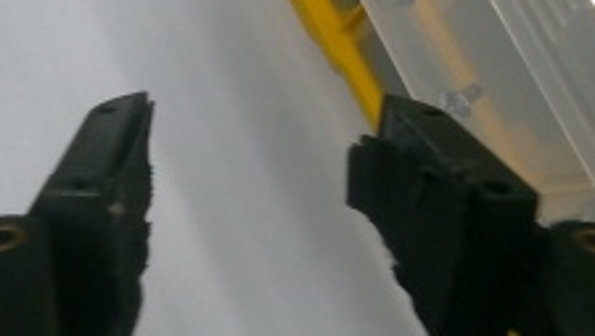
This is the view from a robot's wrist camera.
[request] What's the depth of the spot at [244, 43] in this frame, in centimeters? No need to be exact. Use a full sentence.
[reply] The spot at [244, 43] is at a depth of 38 cm.
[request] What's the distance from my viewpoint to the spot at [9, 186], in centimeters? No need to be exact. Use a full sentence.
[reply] The spot at [9, 186] is at a depth of 33 cm.
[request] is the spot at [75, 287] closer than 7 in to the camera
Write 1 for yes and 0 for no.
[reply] 1
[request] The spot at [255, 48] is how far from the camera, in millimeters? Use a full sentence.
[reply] The spot at [255, 48] sits 381 mm from the camera.
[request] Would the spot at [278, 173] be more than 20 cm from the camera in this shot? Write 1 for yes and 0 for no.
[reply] 1
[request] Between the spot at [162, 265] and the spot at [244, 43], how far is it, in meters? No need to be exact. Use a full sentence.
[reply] Going straight from the spot at [244, 43] to the spot at [162, 265] covers 0.15 m.
